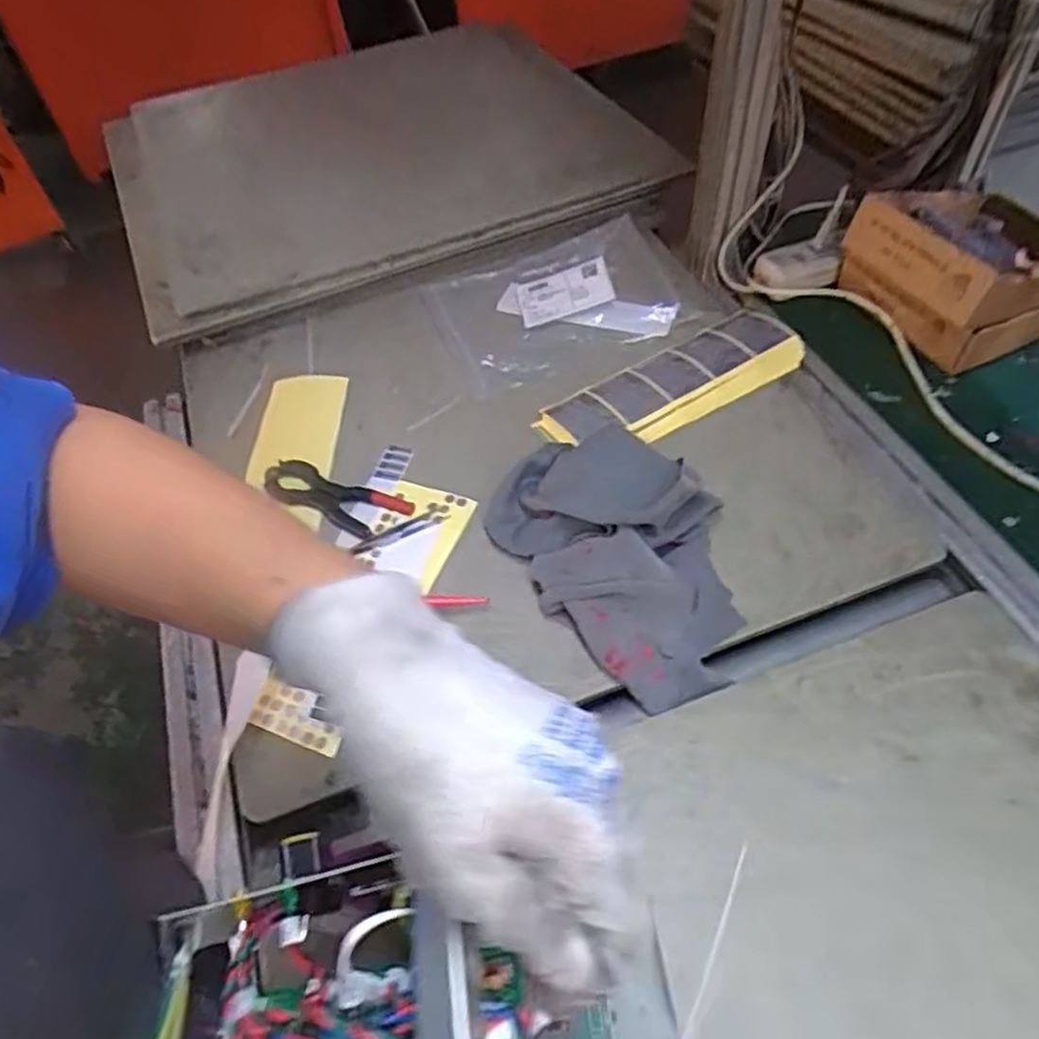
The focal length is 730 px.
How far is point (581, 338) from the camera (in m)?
0.80
